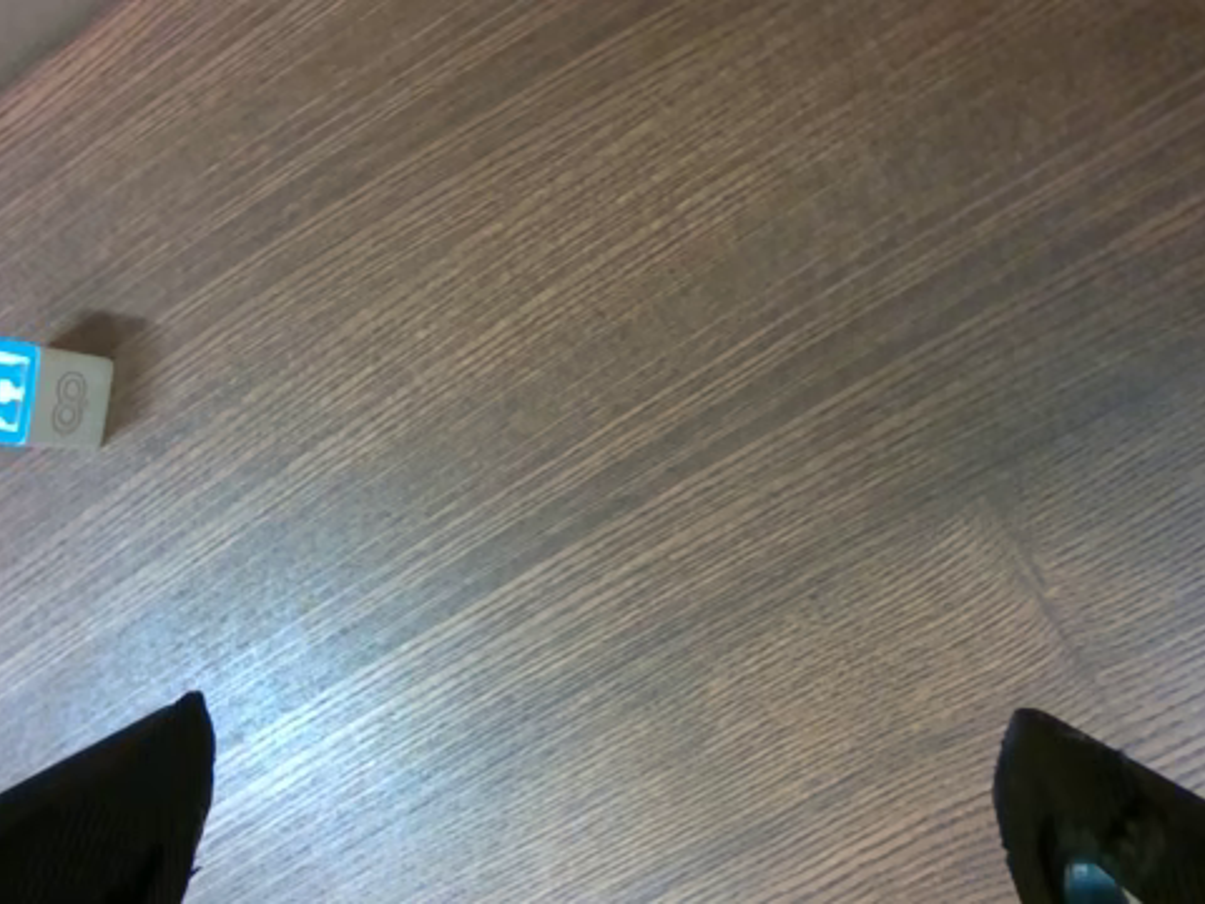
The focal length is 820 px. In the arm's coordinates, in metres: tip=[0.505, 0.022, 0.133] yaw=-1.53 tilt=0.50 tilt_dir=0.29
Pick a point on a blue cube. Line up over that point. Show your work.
Blue cube: at (26, 398)
Going straight down, the gripper lands at: (673, 598)
Gap right in the image ≈ -0.190 m
Gap up in the image ≈ 0.058 m
Image right, in the arm's axes = (cos(yaw), sin(yaw)) = (cos(-1.53), sin(-1.53)) = (0.041, -0.999)
Image up, in the arm's axes = (-sin(yaw), cos(yaw)) = (0.999, 0.041)
Move = gap right · image right + gap up · image up = -0.190 · (0.041, -0.999) + 0.058 · (0.999, 0.041) = (0.050, 0.192) m
Goal = tip + move = (0.505, 0.022) + (0.050, 0.192) = (0.555, 0.214) m
Distance to move = √(0.050² + 0.192²) = 0.198 m
Lined up before moving (within 0.02 m)? 0.198 ≥ 0.02, so no
